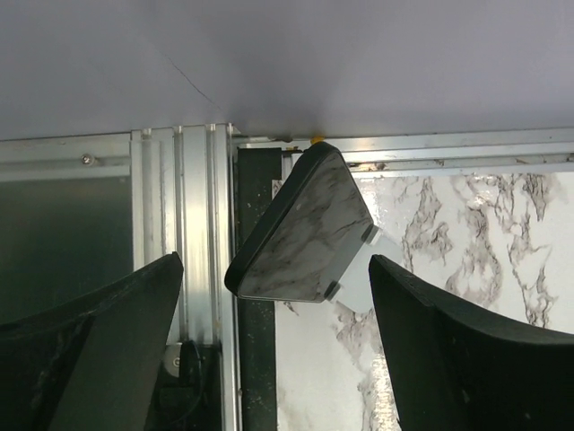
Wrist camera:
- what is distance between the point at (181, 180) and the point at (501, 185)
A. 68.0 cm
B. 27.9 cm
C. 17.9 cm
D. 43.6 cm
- B.
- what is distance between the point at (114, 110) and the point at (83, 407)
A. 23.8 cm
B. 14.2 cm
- A.
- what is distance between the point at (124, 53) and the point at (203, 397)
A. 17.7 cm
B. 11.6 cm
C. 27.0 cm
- C.
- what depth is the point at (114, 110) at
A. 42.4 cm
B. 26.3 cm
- B.
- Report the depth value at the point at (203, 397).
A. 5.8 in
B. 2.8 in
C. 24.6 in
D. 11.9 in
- D.
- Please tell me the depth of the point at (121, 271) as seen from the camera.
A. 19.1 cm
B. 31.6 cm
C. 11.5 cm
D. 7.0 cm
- B.
